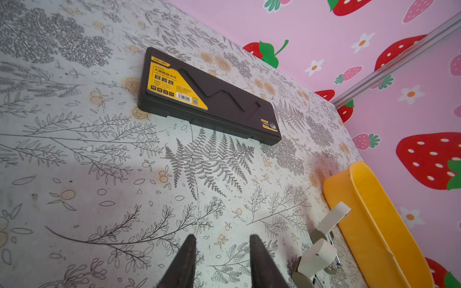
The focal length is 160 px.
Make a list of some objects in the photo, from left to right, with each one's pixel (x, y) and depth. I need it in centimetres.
1. black plastic case: [170, 86], 21.1 cm
2. yellow plastic bin: [386, 253], 26.7 cm

